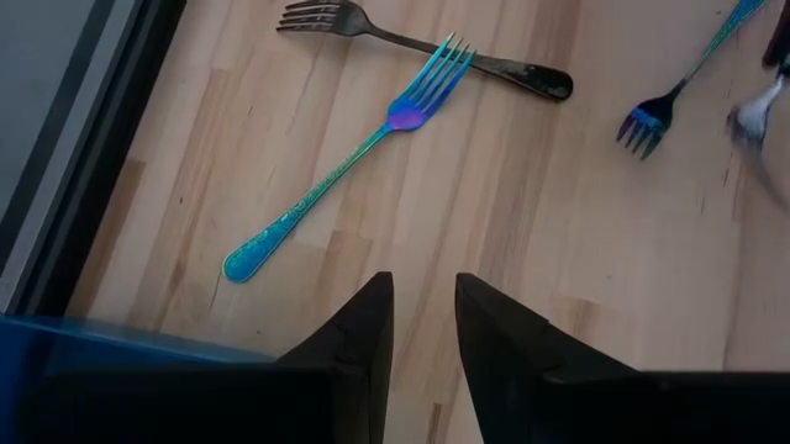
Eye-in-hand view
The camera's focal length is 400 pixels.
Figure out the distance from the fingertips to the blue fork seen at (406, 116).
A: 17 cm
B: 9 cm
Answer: A
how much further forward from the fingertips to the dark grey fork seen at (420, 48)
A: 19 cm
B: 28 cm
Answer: A
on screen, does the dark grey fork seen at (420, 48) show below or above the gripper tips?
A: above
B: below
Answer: A
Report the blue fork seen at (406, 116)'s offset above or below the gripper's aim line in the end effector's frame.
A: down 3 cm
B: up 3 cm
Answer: B
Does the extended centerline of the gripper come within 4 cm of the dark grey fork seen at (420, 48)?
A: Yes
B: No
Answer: B
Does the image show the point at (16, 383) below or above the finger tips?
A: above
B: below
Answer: B
